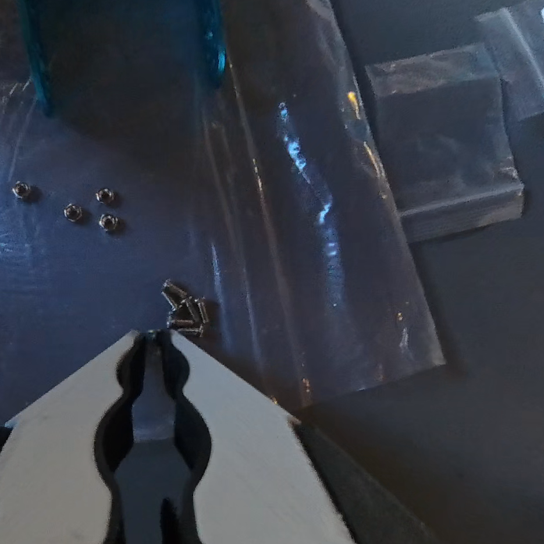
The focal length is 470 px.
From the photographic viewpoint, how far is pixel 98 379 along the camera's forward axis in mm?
99

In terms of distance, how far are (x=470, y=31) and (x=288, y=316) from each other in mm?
111

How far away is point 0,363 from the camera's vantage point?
136mm

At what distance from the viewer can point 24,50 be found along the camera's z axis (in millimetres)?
163

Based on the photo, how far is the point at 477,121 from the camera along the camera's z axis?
189mm

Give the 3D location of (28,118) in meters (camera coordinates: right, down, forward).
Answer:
(-0.082, -0.050, 0.158)

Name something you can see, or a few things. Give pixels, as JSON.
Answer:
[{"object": "large clear plastic sleeve", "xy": [296, 247]}]

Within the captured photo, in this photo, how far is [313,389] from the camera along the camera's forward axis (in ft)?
0.514

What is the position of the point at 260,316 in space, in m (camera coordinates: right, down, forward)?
(-0.005, 0.016, 0.159)

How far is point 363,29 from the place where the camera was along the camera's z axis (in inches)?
7.45

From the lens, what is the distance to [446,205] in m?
0.180

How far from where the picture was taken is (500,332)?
0.571ft
